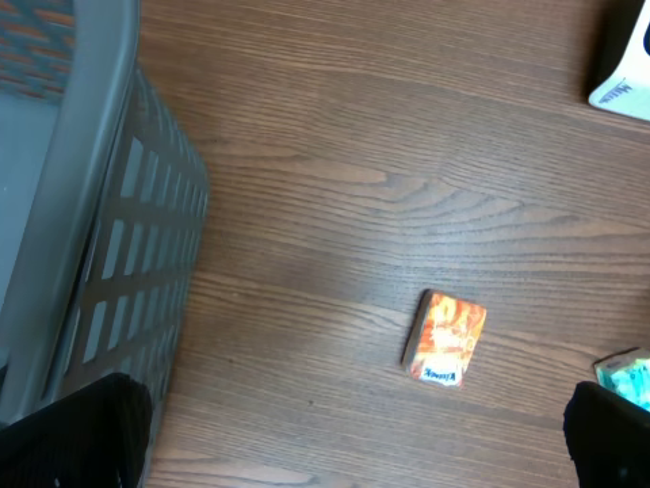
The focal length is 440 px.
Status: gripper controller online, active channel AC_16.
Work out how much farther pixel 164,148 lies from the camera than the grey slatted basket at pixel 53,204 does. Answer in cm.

11.5

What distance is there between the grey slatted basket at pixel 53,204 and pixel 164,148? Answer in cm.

12.2

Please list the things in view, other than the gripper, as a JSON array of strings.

["grey plastic basket", "small orange and white packet", "small teal packet", "white object with dark markings", "brown wood-grain surface"]

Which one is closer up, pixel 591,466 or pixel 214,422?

pixel 591,466

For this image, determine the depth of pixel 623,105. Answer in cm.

38.3

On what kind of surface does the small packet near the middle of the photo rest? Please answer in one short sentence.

The small packet rests on a brown surface with a wood grain.

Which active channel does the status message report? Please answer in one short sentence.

The status message reports the active channel as AC_16.

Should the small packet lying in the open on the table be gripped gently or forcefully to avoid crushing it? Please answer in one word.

Gently

